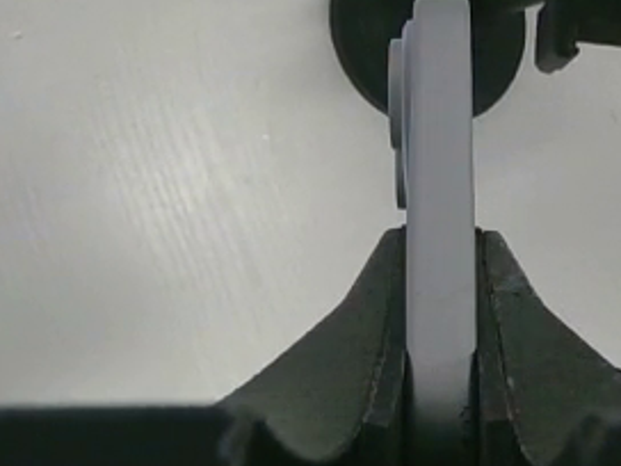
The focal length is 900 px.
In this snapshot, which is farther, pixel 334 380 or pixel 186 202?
pixel 186 202

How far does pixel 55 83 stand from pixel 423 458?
1.150ft

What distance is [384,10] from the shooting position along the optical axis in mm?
451

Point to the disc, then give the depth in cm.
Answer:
(373,5), 44.9 cm

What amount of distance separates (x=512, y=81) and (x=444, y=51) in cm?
38.4

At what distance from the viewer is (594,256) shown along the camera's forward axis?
514 millimetres

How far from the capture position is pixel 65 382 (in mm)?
420

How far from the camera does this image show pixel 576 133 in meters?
0.51

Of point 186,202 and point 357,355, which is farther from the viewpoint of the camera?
point 186,202

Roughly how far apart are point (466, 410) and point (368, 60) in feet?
1.21

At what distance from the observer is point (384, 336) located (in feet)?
0.32

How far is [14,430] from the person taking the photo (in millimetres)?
37

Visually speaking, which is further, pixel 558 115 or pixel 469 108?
pixel 558 115

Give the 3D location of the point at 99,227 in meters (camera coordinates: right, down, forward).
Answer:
(-0.093, -0.004, 0.422)

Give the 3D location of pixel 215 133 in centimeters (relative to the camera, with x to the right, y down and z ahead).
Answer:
(-4.4, -4.8, 43.7)

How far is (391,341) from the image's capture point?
0.10 metres

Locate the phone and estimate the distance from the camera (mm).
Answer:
(439, 117), 111 mm

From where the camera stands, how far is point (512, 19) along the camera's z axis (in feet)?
1.55

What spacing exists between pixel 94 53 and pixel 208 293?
122 millimetres
